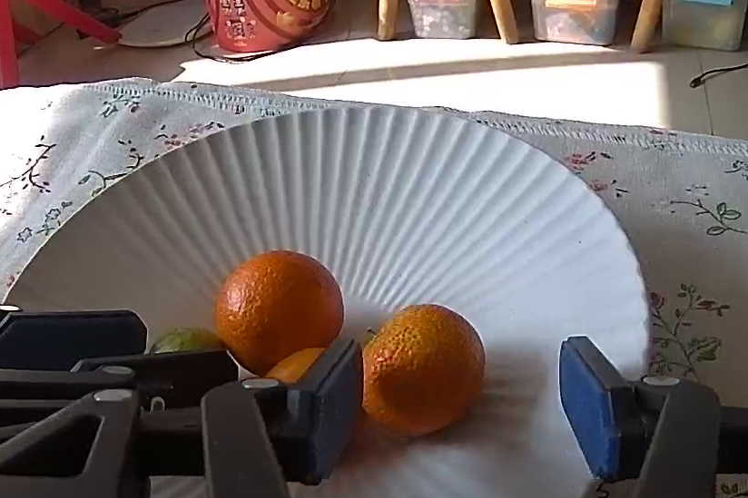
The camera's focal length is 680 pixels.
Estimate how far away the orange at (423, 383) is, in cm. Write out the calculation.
True size ≈ 3.5 cm
Edge pixels: (423, 306), (423, 434)
Apparent size = 434 − 306 = 128 px
Depth = focal length × true size ÷ apparent size = 680 × 3.5 ÷ 128 = 18.6 cm
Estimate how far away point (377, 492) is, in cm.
16.5
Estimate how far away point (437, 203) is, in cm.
24.5
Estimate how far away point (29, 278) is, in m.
0.20
